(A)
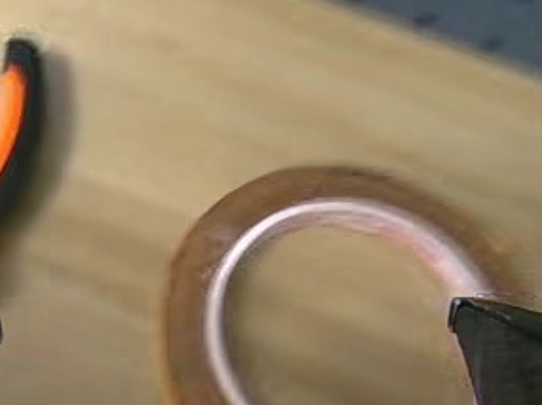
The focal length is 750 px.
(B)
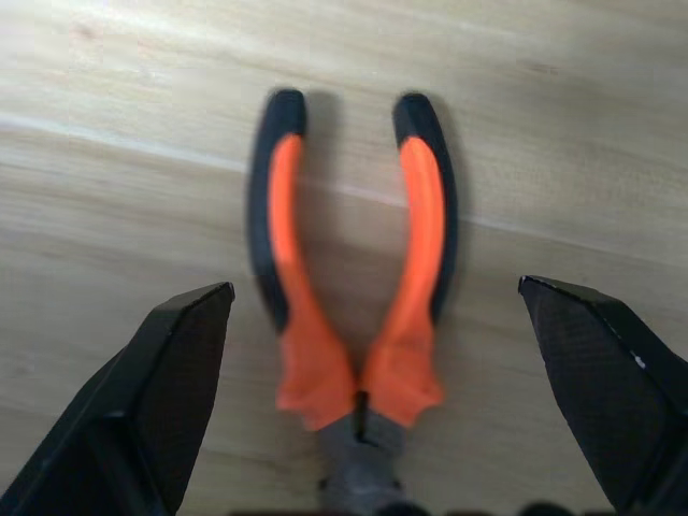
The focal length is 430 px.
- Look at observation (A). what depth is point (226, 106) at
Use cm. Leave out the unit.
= 23.6
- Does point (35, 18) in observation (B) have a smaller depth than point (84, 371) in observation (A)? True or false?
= True
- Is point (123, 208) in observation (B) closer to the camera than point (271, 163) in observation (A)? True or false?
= True
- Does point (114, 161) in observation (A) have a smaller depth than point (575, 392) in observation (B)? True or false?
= False
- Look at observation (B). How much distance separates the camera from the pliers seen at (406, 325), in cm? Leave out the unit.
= 11.6
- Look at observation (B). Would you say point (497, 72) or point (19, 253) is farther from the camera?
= point (497, 72)
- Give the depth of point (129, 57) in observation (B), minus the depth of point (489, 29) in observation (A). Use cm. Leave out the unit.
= -12.7
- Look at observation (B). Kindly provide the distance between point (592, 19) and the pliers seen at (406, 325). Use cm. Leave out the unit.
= 13.2
